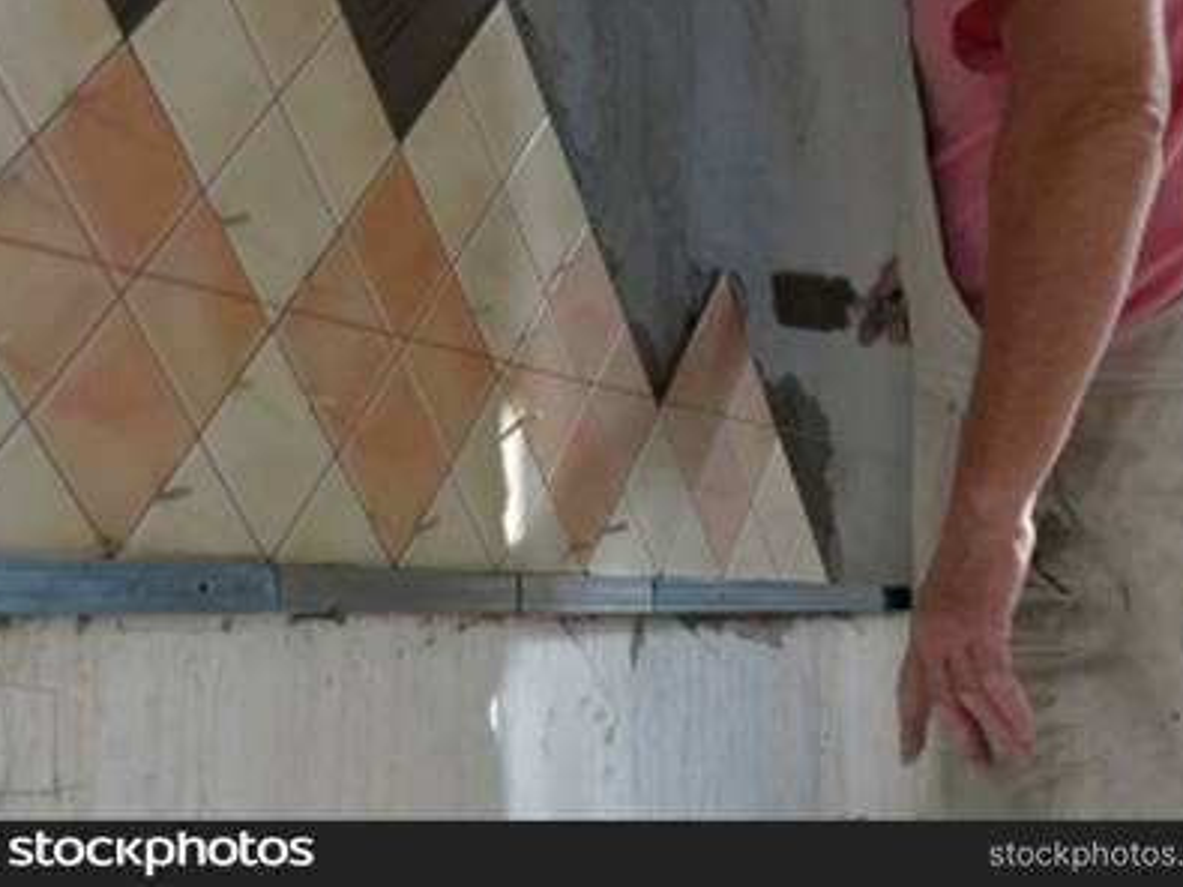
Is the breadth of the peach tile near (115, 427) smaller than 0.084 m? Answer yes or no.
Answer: no
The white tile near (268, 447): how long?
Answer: 0.19 m
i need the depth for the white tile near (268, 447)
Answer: 2.55 m
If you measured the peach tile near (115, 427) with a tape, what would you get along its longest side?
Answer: 0.20 m
